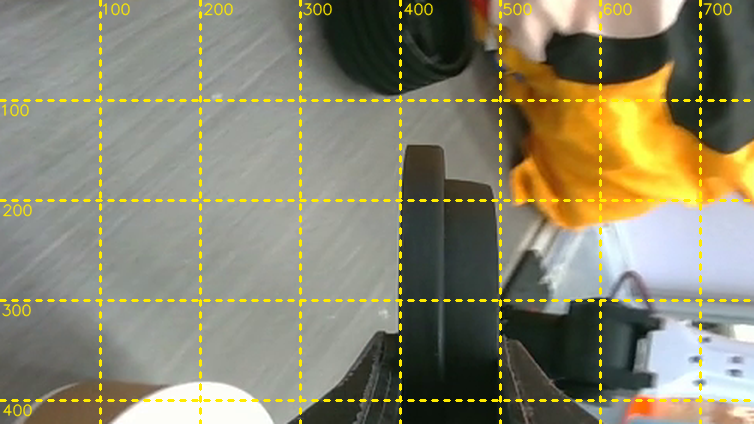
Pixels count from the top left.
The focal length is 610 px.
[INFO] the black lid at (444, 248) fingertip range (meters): 0.031
